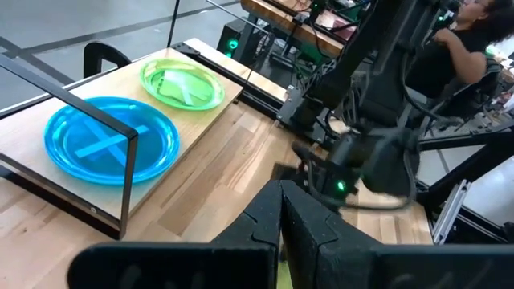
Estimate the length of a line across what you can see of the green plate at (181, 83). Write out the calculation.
True size ≈ 15.4 cm
Edge pixels: (140, 74), (223, 94)
Apparent size = √((223 − 140)² + (94 − 74)²) = 85 px
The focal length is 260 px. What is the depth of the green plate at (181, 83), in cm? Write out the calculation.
Distance from the camera = focal length × true size / apparent size = 260 × 15.4 / 85 = 47.1 cm
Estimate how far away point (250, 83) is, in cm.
68.6
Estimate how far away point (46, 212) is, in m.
0.304
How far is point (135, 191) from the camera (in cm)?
31.5
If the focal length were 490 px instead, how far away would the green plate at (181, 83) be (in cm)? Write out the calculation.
Distance from the camera = focal length × true size / apparent size = 490 × 15.4 / 85 = 88.8 cm
